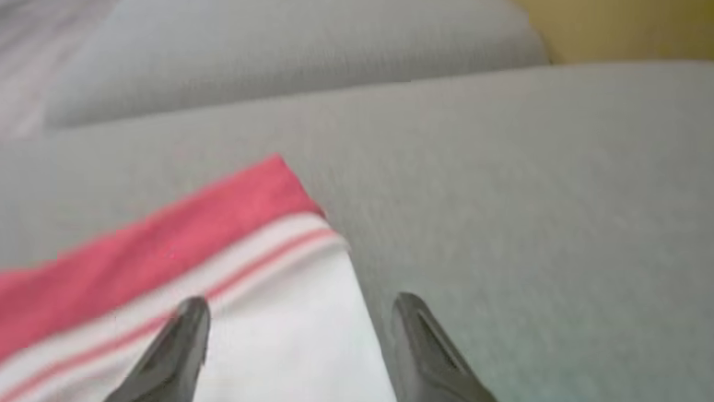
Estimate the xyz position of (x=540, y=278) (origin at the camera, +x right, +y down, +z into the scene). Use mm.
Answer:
(62, 27, 162)

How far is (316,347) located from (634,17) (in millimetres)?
464

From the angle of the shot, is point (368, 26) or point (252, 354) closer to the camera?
point (252, 354)

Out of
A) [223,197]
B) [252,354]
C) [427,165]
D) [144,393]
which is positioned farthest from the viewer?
[427,165]

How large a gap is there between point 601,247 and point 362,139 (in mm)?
122

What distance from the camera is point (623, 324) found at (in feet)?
0.48

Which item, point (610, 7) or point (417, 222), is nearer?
point (417, 222)

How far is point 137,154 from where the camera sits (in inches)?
9.77

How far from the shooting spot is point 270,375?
11.7 cm

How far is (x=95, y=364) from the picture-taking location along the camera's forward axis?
112mm

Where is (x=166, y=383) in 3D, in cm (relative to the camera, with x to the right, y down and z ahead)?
(-3.4, 3.3, 7.5)

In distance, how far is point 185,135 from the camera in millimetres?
267

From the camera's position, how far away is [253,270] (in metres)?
0.14

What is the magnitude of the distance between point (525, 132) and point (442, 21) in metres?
0.29

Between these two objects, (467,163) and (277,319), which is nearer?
(277,319)

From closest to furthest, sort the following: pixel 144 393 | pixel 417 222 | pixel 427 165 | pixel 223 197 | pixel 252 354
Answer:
pixel 144 393, pixel 252 354, pixel 223 197, pixel 417 222, pixel 427 165

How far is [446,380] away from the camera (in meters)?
0.08

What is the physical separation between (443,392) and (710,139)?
0.23 metres

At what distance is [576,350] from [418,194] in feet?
0.29

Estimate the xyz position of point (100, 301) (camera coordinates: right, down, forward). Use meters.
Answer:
(-0.078, 0.030, 0.128)

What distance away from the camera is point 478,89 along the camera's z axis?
303 millimetres

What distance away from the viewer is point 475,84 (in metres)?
0.32

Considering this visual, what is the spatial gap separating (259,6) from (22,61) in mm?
1664
